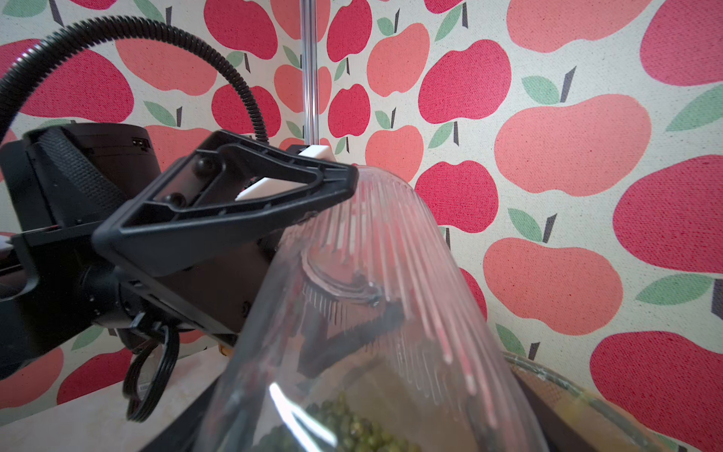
true distance pixel x=465, y=29 to pixel x=290, y=105 (inches) = 21.6
farther target (pixel x=650, y=41, pixel x=465, y=94) = pixel x=465, y=94
pixel x=290, y=105 z-depth (inches) = 32.4
nearer to lens (pixel x=465, y=29 / pixel x=415, y=113) = pixel x=465, y=29
sensor-to-pixel x=493, y=31 distance (inches) = 17.8
pixel x=502, y=361 z-depth (inches) = 3.3
pixel x=493, y=31–pixel x=465, y=94 distance (inches) = 4.0
d(pixel x=650, y=41, pixel x=415, y=113) (inches) = 14.2
